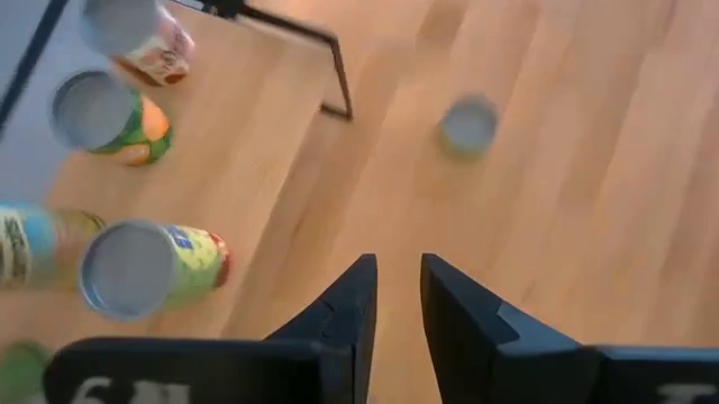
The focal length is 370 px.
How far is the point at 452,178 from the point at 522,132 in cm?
11.0

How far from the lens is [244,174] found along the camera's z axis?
1.040ft

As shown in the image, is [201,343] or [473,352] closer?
[201,343]

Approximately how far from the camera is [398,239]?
45.1 centimetres

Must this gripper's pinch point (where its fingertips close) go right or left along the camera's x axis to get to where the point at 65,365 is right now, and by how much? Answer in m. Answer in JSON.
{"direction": "left", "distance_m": 0.040}

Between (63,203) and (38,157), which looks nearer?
(63,203)

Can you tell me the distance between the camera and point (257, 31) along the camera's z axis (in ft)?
1.10

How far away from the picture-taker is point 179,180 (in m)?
0.32

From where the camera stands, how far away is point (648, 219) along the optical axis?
17.39 inches

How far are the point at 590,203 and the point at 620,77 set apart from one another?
0.17m

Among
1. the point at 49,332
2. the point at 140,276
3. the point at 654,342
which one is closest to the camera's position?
the point at 140,276

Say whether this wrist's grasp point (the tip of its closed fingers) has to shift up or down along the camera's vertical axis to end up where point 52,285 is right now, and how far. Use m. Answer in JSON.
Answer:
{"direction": "down", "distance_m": 0.042}

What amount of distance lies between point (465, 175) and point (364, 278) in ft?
1.31

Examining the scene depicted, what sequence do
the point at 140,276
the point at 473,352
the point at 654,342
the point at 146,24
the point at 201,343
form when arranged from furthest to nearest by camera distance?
the point at 654,342
the point at 146,24
the point at 140,276
the point at 473,352
the point at 201,343

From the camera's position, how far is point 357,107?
0.48 meters

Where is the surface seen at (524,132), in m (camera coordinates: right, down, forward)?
(0.206, -0.093, 0.462)

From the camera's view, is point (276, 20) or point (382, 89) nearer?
point (276, 20)

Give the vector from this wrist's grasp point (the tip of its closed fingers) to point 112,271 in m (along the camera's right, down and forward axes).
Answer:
(-0.171, 0.023, 0.122)

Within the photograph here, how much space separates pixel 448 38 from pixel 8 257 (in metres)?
0.50

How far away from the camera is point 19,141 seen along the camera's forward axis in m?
1.36

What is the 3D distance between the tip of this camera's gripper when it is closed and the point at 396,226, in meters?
0.34

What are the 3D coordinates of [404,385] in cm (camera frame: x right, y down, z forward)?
(5.0, 21.2, 42.8)

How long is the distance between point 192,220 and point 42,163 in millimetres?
1474

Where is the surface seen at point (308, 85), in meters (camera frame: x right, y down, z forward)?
(-0.049, -0.108, 0.326)

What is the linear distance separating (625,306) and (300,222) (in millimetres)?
405

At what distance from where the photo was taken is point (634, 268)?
435 mm

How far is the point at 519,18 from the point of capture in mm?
484
